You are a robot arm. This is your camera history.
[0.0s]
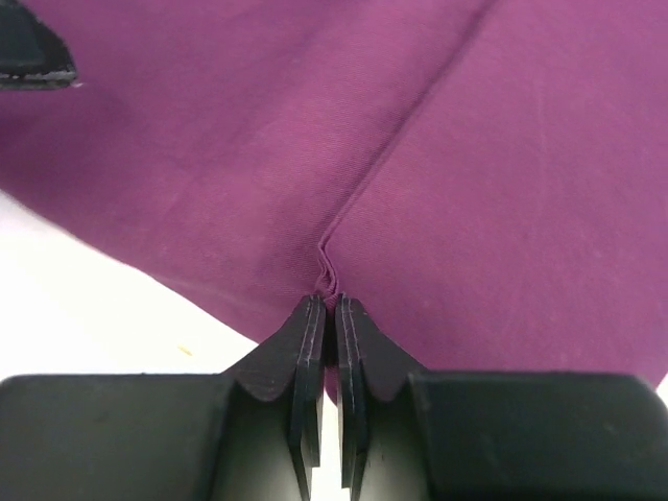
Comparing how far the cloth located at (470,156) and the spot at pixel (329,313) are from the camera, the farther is the cloth located at (470,156).
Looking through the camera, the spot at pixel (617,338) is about nineteen centimetres away.
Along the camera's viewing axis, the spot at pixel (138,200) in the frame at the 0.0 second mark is eighteen centimetres out.
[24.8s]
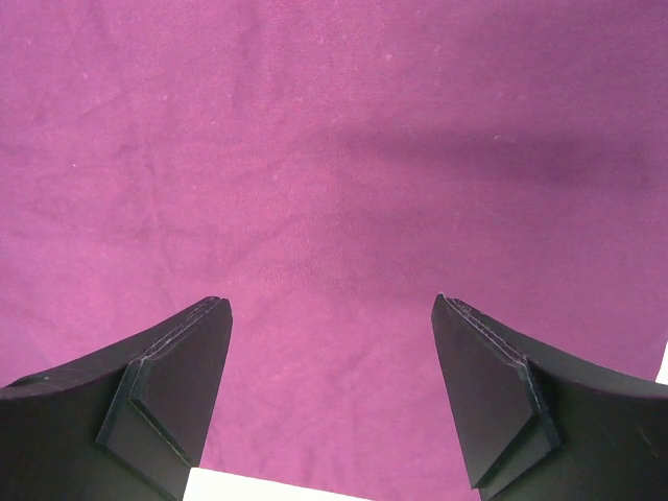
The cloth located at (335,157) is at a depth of twenty-two centimetres.
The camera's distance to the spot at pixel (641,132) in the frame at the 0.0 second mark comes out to twenty centimetres.
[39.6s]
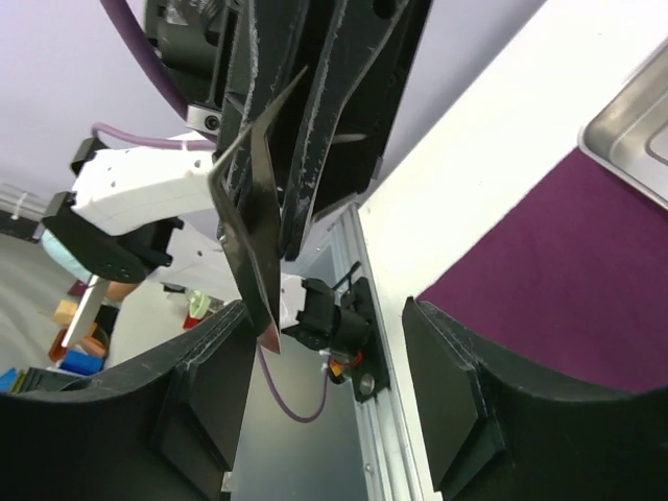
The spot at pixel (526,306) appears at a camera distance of forty-two centimetres.
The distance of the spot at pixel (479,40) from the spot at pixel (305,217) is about sixty-five centimetres.
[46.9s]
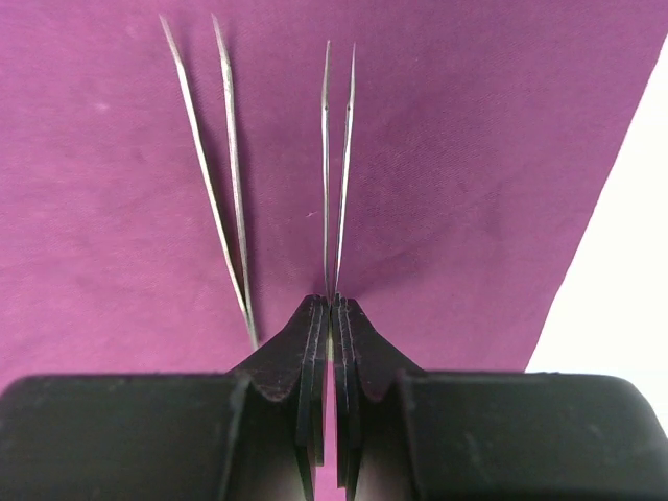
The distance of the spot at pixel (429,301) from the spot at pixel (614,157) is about eight centimetres.
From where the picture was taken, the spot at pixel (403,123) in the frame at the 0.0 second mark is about nineteen centimetres away.
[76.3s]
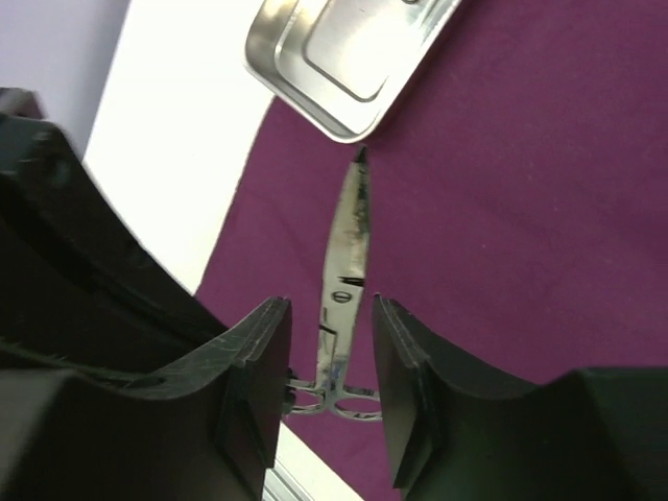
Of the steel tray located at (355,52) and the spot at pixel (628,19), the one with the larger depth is the steel tray located at (355,52).
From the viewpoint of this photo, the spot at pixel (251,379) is nine centimetres away.
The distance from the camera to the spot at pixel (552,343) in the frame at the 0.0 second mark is eighteen centimetres.
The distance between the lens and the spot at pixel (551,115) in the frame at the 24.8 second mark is nineteen centimetres.
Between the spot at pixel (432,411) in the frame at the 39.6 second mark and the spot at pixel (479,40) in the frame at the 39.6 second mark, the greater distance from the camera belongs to the spot at pixel (479,40) in the frame at the 39.6 second mark.
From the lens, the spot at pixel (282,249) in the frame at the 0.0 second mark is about seventeen centimetres away.
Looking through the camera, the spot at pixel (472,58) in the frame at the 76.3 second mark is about thirty-two centimetres away.
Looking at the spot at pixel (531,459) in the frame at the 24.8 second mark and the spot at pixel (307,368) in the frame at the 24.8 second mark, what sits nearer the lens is the spot at pixel (531,459) in the frame at the 24.8 second mark.
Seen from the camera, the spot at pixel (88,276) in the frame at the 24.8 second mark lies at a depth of thirty centimetres.
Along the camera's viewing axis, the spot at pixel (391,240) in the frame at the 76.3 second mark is thirty-seven centimetres out.
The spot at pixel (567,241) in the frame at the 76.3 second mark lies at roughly thirty centimetres from the camera.
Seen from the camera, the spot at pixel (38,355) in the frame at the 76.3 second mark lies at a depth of nine centimetres.
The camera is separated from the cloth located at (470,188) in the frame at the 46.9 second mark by thirteen centimetres.
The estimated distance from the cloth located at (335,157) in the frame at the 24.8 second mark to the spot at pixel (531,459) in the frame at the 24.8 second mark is seventeen centimetres.
